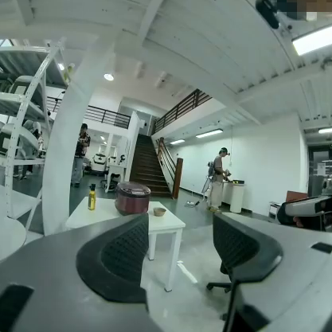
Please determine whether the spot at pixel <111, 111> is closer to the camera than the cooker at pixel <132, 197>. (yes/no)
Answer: no
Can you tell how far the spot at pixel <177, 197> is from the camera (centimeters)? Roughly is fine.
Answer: 381cm
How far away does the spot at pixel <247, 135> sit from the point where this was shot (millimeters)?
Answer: 2882mm
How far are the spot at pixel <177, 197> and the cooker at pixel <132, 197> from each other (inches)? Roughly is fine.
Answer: 125in
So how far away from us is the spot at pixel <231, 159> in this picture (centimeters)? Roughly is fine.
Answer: 336cm
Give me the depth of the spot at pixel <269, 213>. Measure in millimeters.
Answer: 1858mm
